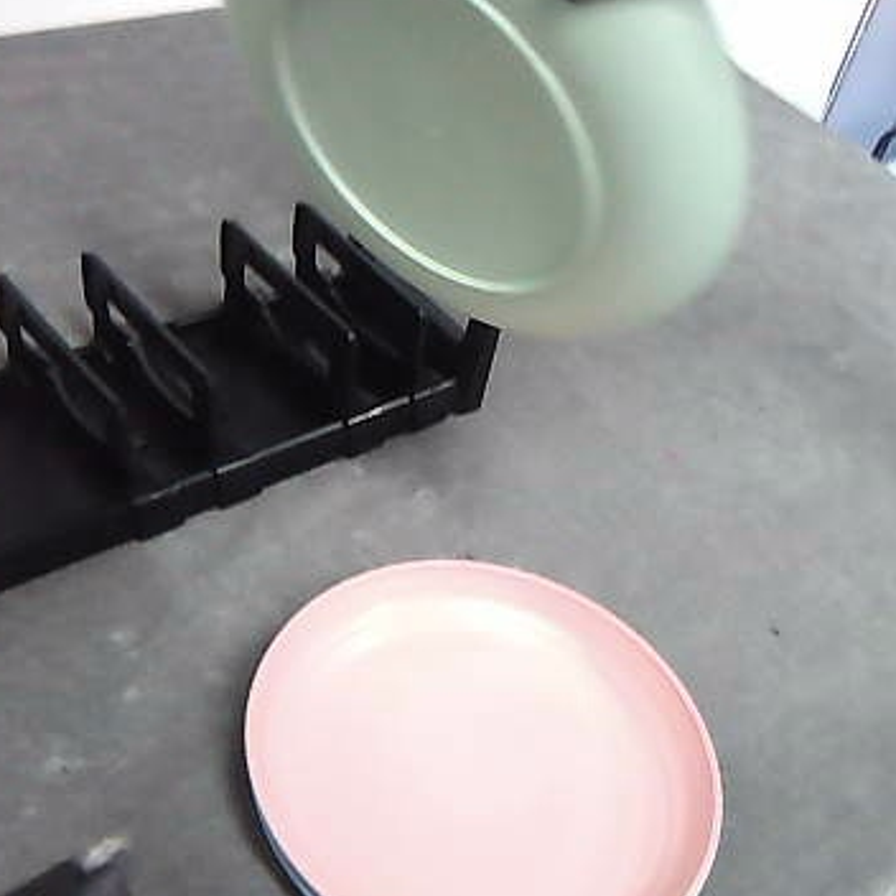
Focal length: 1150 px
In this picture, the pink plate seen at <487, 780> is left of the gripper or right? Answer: left
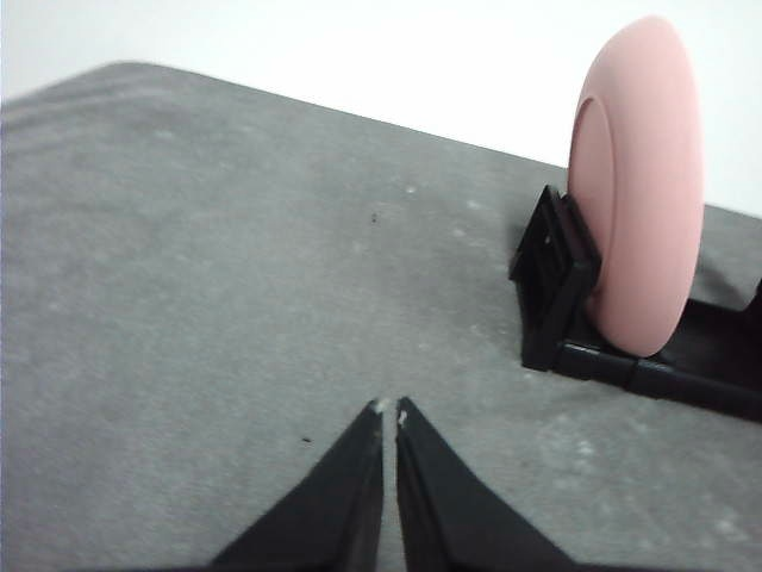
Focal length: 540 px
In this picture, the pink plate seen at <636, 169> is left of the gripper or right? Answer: right
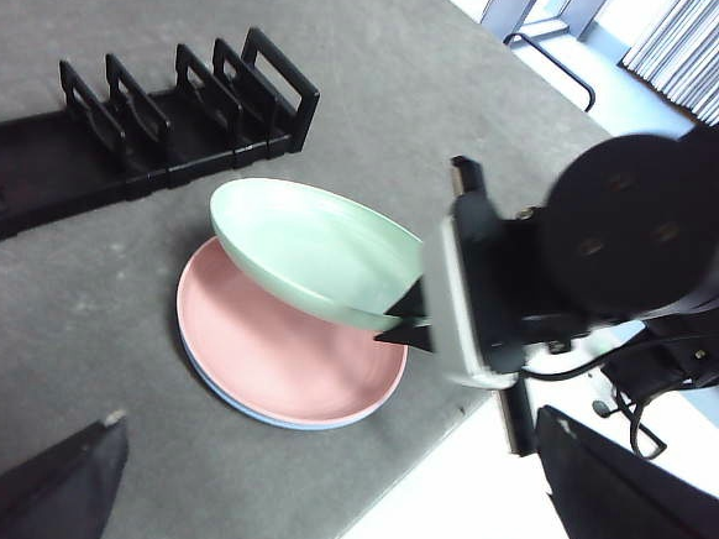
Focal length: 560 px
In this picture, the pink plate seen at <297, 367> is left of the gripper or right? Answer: left
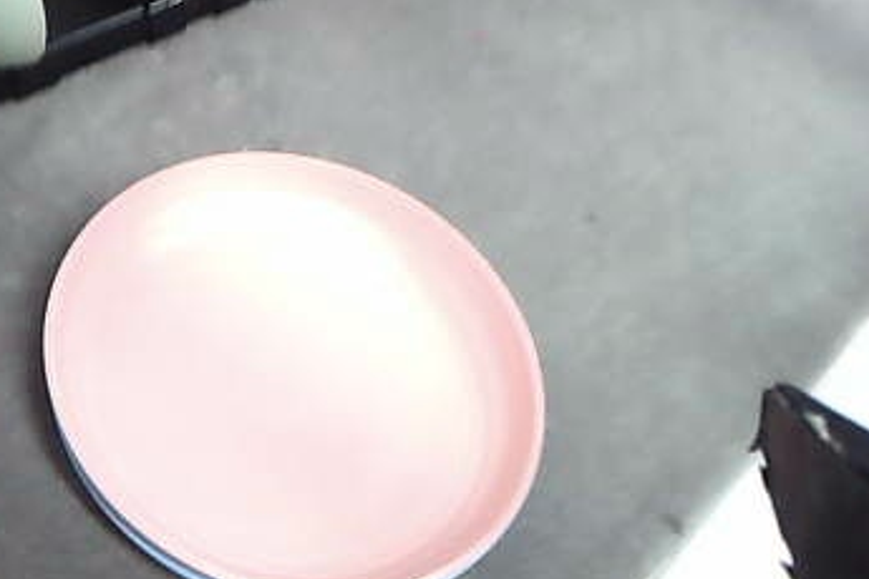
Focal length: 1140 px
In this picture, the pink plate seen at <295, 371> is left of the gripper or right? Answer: left
